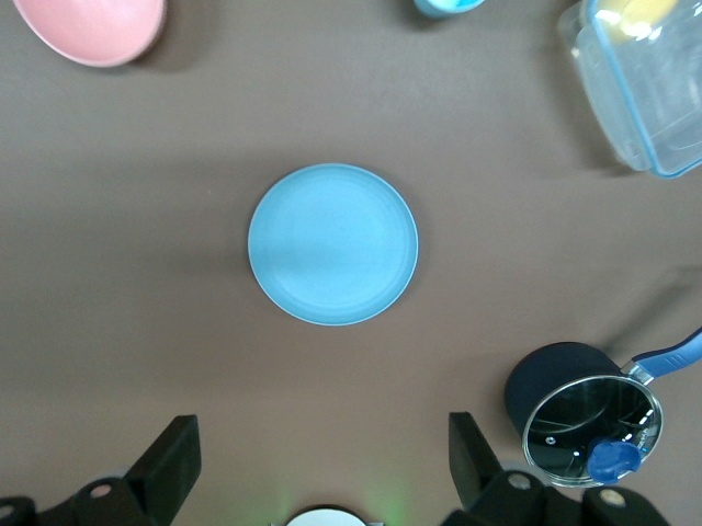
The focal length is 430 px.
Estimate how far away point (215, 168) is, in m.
0.494
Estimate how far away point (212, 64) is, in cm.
45.7
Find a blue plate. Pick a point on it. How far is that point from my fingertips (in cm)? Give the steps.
Where the fingertips would meet: pixel (325, 419), depth: about 16.4 cm
Blue plate: pixel (332, 244), depth: about 52.4 cm
Forward = object depth - fingertip depth = 52.4 - 16.4 = 36.0 cm
Right of the fingertips: about -1.5 cm
Down from the fingertips: about -8.4 cm
Straight-line distance = sqrt(forward^2 + right^2 + down^2) = sqrt(36.0^2 + (-1.5)^2 + (-8.4)^2) = 37.0 cm
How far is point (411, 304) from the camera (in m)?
0.556
